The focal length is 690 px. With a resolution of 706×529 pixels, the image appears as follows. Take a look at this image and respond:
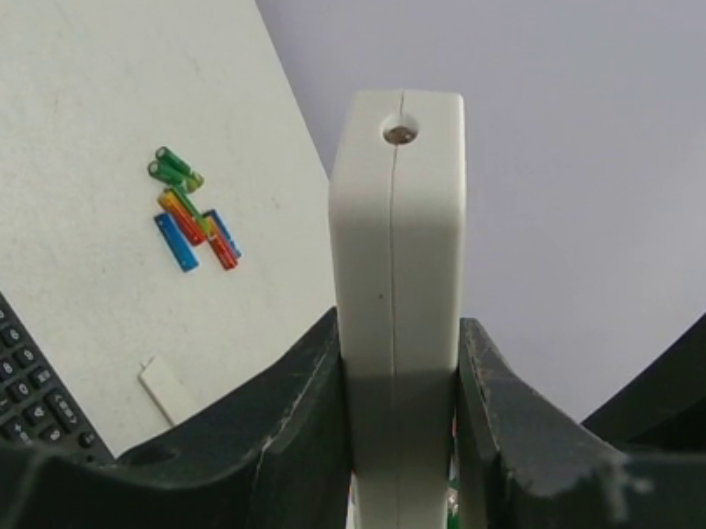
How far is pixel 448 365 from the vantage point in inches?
4.37

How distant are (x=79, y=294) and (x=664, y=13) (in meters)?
0.698

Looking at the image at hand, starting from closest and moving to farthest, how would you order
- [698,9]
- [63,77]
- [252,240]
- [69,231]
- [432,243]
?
[432,243] < [69,231] < [63,77] < [252,240] < [698,9]

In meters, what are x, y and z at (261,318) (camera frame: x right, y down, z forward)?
(-0.071, 0.043, 0.557)

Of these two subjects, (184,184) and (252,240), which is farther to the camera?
(252,240)

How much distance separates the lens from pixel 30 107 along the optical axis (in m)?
0.412

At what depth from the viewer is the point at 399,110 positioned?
108 millimetres

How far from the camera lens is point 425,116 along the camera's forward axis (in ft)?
0.350

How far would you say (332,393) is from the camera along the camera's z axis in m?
0.110

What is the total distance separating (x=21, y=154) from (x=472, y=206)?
552 millimetres

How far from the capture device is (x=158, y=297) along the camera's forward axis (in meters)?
0.448

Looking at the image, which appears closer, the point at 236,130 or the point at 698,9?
the point at 236,130

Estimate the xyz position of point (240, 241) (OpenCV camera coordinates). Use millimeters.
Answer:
(-91, -19, 578)

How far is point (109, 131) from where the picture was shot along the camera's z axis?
47.3 cm

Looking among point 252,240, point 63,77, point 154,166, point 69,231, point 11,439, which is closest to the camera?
point 11,439

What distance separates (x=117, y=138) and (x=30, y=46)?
75mm

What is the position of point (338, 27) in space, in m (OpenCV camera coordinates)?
(-0.018, -0.303, 0.877)

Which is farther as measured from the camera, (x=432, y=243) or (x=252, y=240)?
(x=252, y=240)

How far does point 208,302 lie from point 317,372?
40.5cm

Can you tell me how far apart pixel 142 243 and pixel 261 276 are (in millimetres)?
148

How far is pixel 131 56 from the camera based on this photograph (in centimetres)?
54.0

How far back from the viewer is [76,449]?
0.316 metres

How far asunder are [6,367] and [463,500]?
10.07 inches
